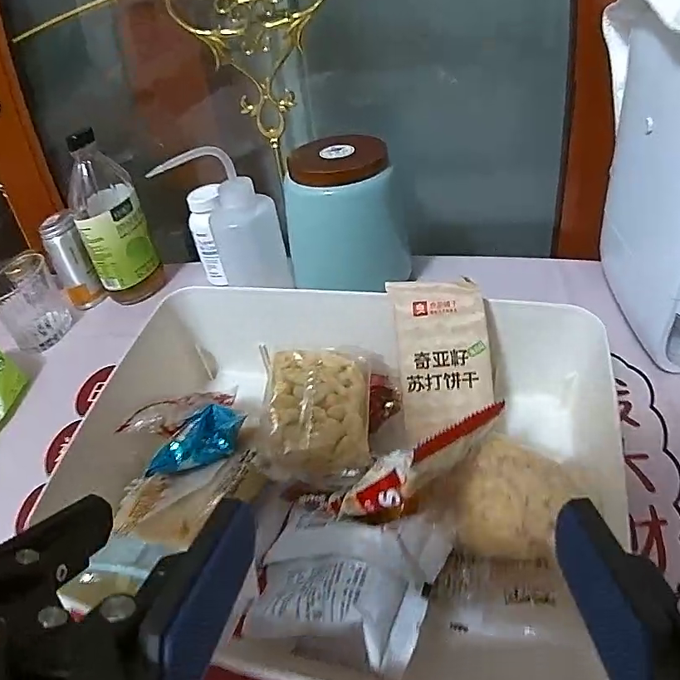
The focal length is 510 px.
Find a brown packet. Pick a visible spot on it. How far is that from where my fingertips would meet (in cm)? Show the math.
Where the fingertips would meet: at (408, 509), depth ≈ 12.9 cm
Brown packet: at (446, 365), depth ≈ 31.8 cm
Ahead = object depth − fingertip depth = 31.8 − 12.9 = 18.9 cm
Right of the fingertips ≈ 2.5 cm
Down from the fingertips ≈ -3.9 cm
Straight-line distance = √(ahead² + right² + down²) = √(18.9² + 2.5² + (-3.9)²) = 19.5 cm
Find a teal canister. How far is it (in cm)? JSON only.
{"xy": [344, 216], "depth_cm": 39.4}
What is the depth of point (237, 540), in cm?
10.8
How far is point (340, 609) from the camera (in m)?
0.207
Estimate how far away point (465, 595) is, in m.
0.243
